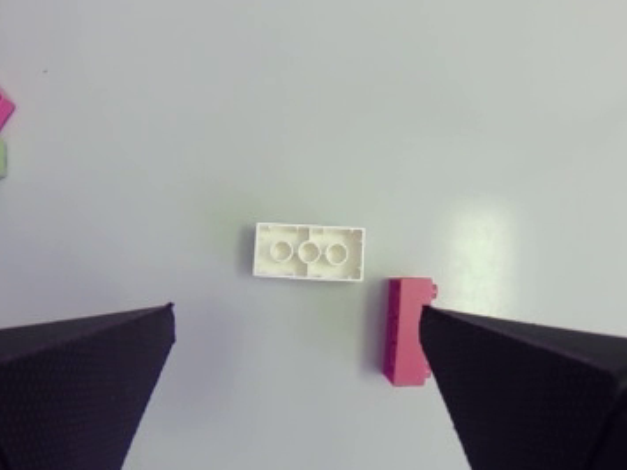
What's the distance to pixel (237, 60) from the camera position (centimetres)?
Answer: 26.8
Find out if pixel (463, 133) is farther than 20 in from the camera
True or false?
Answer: False.
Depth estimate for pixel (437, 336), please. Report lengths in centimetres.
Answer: 10.3
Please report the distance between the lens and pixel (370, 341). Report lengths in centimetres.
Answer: 24.8
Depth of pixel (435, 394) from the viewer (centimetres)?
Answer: 24.4
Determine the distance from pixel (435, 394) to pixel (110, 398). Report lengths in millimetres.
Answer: 222
